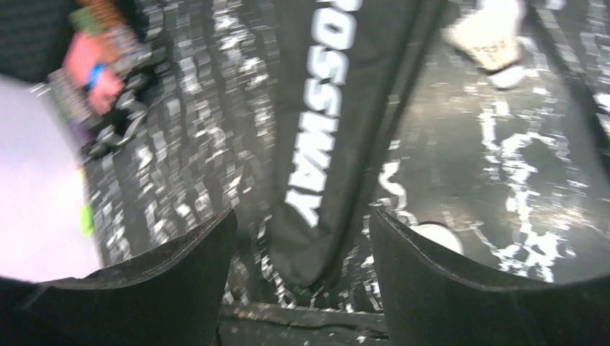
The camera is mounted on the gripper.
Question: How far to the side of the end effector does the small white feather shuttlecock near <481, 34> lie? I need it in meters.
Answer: right by 0.186 m

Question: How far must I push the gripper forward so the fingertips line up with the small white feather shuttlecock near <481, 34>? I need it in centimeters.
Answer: 24.3 cm

